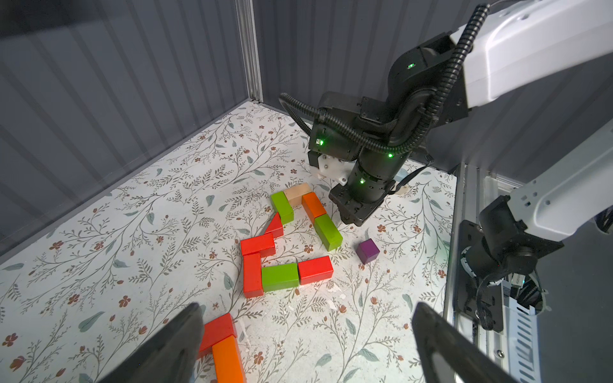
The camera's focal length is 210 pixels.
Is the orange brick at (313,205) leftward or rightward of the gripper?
right
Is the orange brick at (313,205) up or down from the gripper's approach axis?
down
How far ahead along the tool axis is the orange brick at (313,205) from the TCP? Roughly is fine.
33 cm
